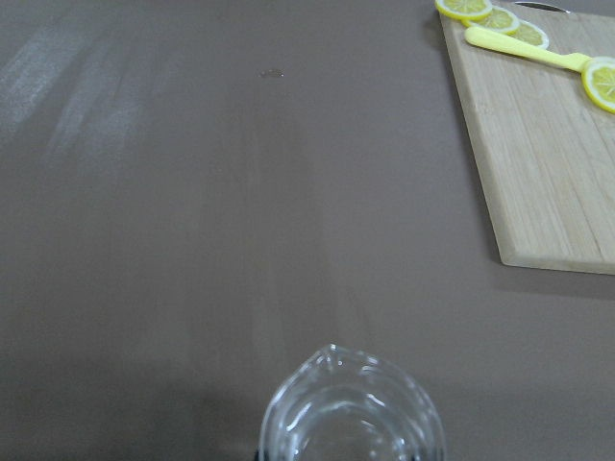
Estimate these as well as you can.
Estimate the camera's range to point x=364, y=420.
8.1 inches
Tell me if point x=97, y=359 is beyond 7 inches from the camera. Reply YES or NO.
YES
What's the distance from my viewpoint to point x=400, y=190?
13.1 inches
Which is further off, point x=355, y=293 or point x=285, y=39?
Point x=285, y=39
